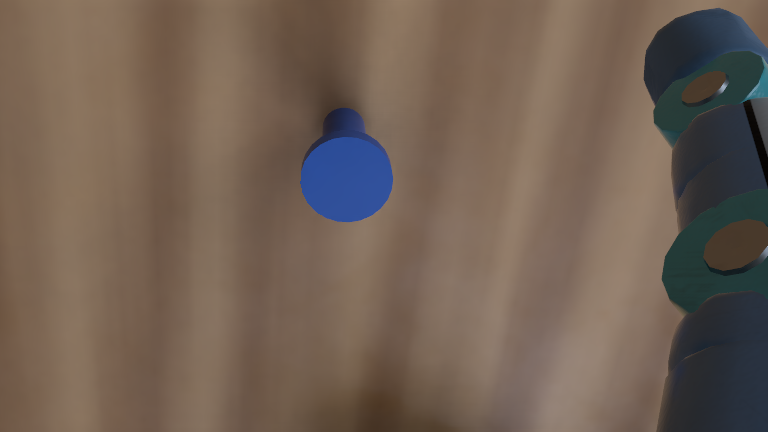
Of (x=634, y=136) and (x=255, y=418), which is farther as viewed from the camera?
(x=255, y=418)

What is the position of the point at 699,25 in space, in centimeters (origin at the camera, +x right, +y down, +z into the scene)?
(4.1, -2.5, 9.6)

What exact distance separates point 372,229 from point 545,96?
0.210ft

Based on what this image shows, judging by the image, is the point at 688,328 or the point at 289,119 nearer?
the point at 688,328

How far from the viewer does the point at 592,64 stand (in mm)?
205

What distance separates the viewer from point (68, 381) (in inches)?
9.42

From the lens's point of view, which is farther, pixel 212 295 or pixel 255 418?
pixel 255 418

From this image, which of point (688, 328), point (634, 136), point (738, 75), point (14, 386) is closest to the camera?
point (688, 328)

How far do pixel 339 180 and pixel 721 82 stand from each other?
0.103 metres

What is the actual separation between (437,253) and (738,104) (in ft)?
0.498

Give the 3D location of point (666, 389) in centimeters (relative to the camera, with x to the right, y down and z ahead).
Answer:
(2.4, 1.4, 6.1)

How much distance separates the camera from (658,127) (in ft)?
0.286

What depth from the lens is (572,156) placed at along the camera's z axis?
0.217 meters

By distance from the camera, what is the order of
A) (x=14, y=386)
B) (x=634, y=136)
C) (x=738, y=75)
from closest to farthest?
(x=738, y=75)
(x=634, y=136)
(x=14, y=386)

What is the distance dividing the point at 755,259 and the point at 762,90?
28 millimetres

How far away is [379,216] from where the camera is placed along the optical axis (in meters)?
0.221

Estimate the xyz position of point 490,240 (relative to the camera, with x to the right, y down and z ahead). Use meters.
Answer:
(0.033, 0.008, 0.227)

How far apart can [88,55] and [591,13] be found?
0.135 m

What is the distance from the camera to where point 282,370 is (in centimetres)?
24.3

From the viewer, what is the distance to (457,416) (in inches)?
10.13

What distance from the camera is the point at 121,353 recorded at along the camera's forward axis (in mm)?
236

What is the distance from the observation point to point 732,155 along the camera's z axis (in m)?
0.074

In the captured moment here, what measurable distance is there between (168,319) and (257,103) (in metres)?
0.078
